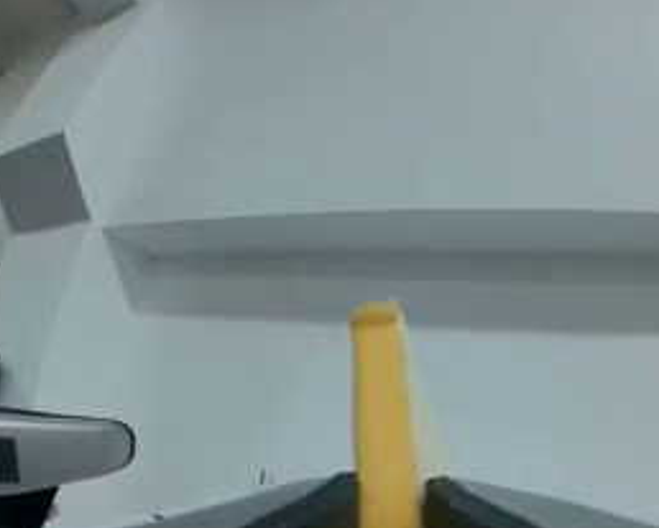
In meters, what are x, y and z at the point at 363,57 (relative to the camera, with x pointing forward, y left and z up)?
(0.809, -0.066, 0.462)

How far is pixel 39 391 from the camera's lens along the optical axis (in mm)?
681

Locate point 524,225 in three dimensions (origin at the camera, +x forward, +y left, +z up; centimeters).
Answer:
(57.4, -31.5, 6.6)

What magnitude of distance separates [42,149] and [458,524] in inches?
41.48

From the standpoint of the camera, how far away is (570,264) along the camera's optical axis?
2.039ft

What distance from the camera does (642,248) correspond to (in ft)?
1.814

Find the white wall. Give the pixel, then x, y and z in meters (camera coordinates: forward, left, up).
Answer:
(647, 80), at (0.561, -0.599, 0.375)

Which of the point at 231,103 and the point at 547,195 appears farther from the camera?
the point at 231,103

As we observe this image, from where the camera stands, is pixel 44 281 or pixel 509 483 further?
pixel 44 281

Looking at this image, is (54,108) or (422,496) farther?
(54,108)

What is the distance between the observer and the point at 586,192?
51.2 cm

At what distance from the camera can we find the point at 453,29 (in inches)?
30.41

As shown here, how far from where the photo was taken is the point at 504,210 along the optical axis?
551mm

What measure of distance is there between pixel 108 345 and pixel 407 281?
69.9 cm

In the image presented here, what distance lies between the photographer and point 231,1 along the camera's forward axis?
1.184 m

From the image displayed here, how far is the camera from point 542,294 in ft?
2.026

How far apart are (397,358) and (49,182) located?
1015 millimetres

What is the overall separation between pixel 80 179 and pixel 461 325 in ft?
2.801
